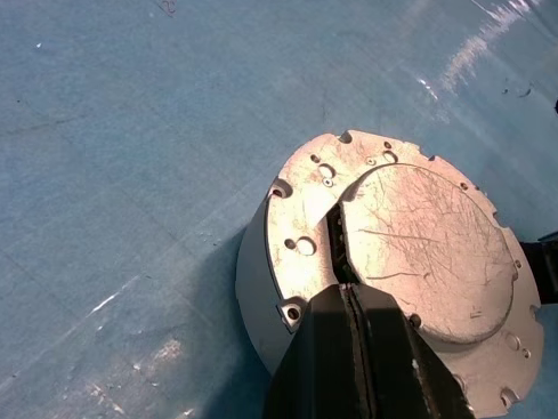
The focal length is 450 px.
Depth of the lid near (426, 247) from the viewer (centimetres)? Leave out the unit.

11.7

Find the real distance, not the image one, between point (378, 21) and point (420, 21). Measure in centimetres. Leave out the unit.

5.2

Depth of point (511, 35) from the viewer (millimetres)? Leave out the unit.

413

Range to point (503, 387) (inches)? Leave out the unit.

4.4

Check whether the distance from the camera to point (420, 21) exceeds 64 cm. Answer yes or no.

No

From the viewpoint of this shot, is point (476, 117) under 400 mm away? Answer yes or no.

Yes

